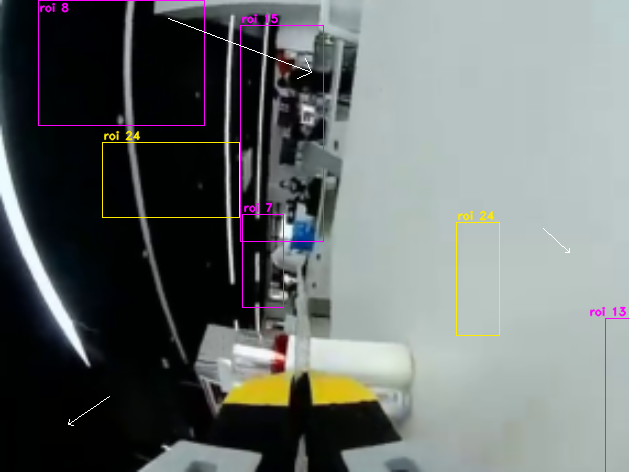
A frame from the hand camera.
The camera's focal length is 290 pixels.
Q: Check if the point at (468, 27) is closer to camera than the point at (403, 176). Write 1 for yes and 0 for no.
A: 1
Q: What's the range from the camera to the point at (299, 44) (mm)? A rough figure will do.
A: 4439
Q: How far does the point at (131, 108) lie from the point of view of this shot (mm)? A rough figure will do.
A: 2316
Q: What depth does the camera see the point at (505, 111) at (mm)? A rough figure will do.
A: 142
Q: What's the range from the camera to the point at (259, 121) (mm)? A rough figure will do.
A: 5445
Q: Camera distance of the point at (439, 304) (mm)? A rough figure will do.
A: 220
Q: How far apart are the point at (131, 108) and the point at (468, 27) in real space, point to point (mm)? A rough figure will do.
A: 3115
